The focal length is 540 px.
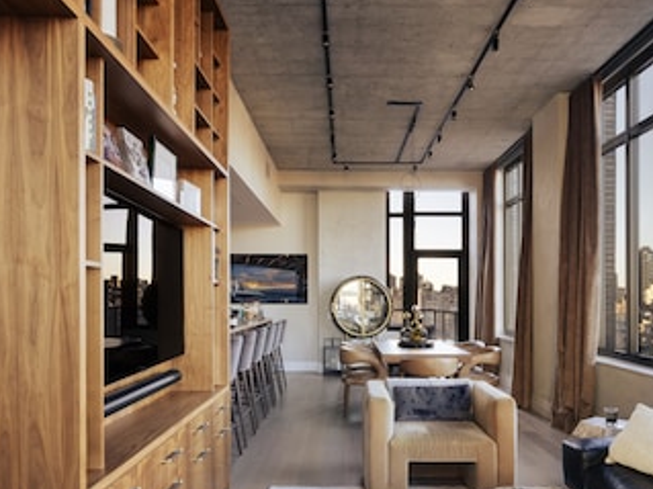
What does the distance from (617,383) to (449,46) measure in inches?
127

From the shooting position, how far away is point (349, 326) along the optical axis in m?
9.43

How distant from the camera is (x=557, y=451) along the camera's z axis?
454 centimetres

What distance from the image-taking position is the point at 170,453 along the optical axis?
2.39 metres

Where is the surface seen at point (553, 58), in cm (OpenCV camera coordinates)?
(204, -164, 496)

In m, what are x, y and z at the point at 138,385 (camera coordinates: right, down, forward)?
(-0.94, 0.71, 2.66)

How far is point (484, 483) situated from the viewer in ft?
11.0

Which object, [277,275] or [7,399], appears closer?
[7,399]

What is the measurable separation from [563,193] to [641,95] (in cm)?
112

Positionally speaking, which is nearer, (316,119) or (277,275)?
(316,119)

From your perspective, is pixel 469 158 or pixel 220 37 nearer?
pixel 220 37

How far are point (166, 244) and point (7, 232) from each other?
5.19 feet

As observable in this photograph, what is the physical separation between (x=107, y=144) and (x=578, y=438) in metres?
3.12

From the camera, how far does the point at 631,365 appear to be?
4.51 meters

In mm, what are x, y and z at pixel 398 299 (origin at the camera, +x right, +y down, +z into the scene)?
(1317, 1037, 9755)

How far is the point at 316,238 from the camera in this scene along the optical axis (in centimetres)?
980

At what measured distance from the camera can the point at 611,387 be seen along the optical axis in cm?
460

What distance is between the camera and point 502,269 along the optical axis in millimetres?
8702

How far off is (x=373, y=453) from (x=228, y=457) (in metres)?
1.00

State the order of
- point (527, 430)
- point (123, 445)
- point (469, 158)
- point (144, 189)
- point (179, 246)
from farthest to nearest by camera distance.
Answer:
point (469, 158), point (527, 430), point (179, 246), point (144, 189), point (123, 445)

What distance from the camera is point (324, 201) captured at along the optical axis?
9.59 m

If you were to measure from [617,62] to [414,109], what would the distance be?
207cm

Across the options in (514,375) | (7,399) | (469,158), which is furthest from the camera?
(469,158)
